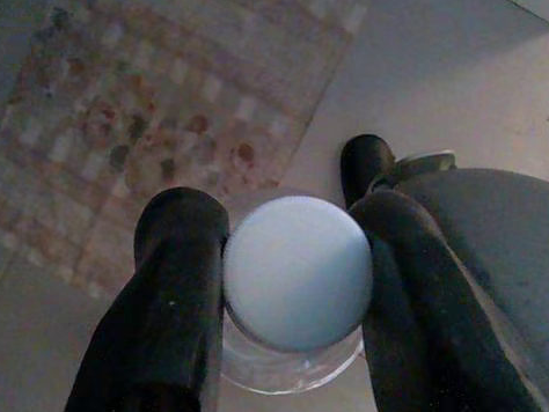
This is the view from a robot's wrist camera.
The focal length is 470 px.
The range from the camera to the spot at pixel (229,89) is 24.5 in.
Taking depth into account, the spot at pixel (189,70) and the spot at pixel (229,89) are 2.4 in apart.
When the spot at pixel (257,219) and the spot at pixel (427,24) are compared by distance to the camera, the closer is the spot at pixel (257,219).
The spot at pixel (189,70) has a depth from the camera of 24.5 in.
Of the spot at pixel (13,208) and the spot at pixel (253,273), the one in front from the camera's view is the spot at pixel (253,273).
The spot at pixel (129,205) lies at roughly 25.9 in from the camera.
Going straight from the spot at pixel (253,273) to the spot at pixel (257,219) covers 0.4 in.
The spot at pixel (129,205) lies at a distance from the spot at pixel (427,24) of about 18.2 in.
